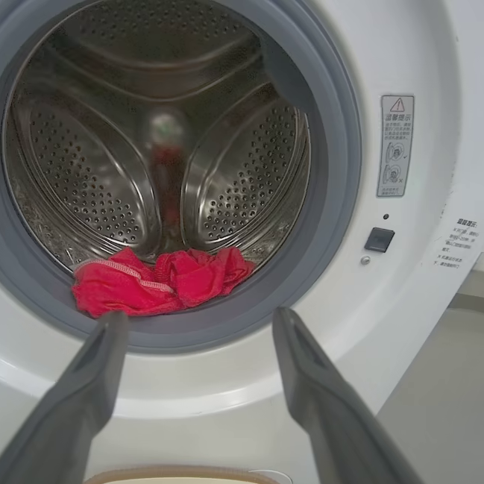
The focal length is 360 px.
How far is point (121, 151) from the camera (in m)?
0.61
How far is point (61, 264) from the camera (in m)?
0.39
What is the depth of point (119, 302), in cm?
38.5
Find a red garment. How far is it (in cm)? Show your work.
Position in the image: (194, 277)
Edge pixels: (75, 283), (245, 278)
Size in the image = sqrt((245 - 75)**2 + (283 - 278)**2) = 170 px
Real size ~ 18.4 cm
Distance = focal length * real size / size in the image = 360 * 18.4 / 170 = 39.0 cm
